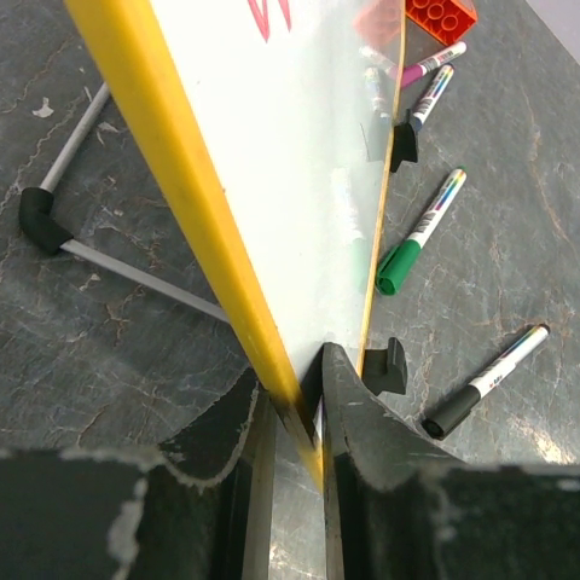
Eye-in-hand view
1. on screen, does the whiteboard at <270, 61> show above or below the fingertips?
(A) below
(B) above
B
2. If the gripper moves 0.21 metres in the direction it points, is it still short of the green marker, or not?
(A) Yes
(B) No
B
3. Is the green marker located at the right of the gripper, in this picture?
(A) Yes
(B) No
A
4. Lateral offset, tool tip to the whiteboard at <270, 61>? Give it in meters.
0.004 metres to the left
